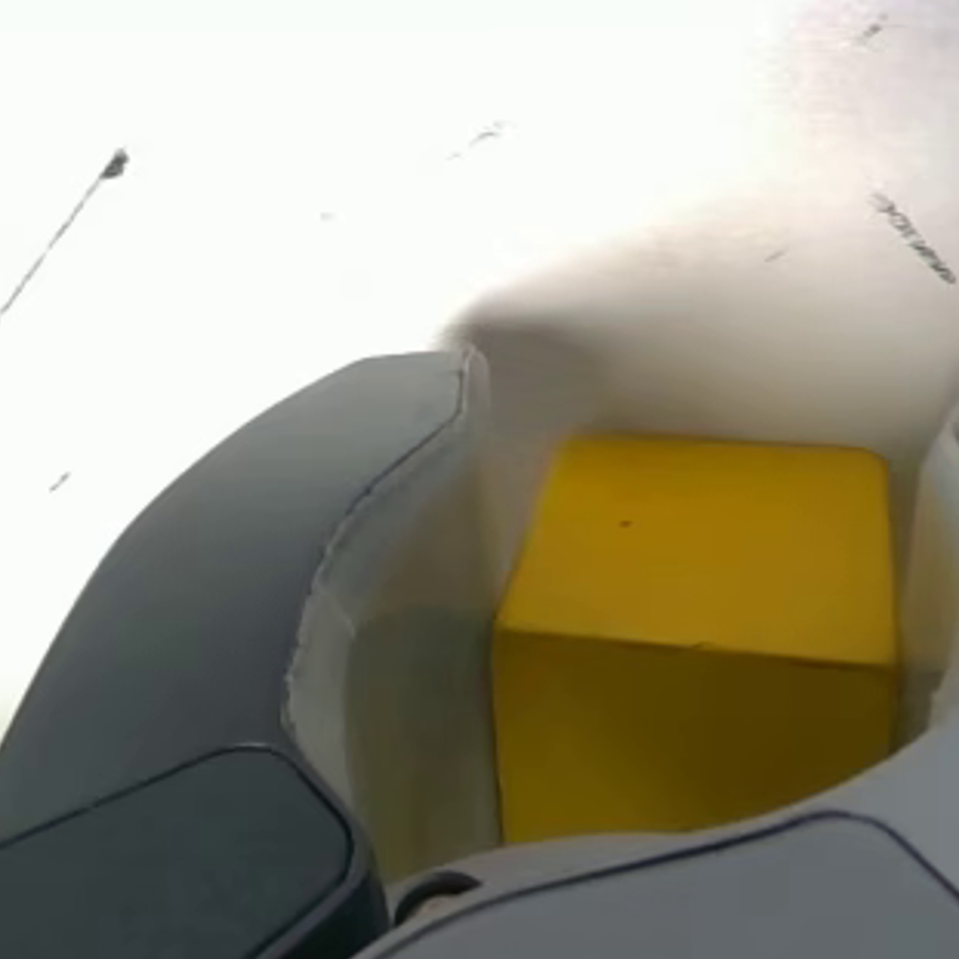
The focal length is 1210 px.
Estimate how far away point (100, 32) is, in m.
0.141
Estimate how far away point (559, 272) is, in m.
0.143
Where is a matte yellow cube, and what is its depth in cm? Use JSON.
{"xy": [695, 627], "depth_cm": 11.7}
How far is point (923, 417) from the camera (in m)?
0.141
